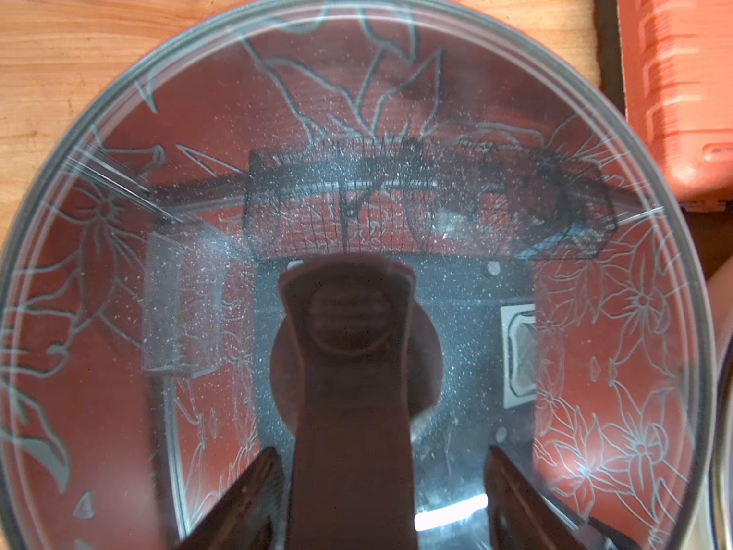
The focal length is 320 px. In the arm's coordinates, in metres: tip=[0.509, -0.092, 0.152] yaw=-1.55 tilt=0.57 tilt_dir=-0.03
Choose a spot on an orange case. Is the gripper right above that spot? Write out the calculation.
Orange case: at (728, 65)
Spot straight below the gripper: (380, 462)
Error right in the image ≈ 0.202 m
Error up in the image ≈ 0.173 m
Image right, in the arm's axes = (cos(yaw), sin(yaw)) = (cos(-1.55), sin(-1.55)) = (0.021, -1.000)
Image up, in the arm's axes = (-sin(yaw), cos(yaw)) = (1.000, 0.021)
Move = error right × image right + error up × image up = 0.202 × (0.021, -1.000) + 0.173 × (1.000, 0.021) = (0.177, -0.198) m
Target = tip + move = (0.509, -0.092) + (0.177, -0.198) = (0.686, -0.290) m
Length of the move = √(0.177² + (-0.198)²) = 0.266 m
Lined up (within 0.02 m)? 0.266 ≥ 0.02, so no
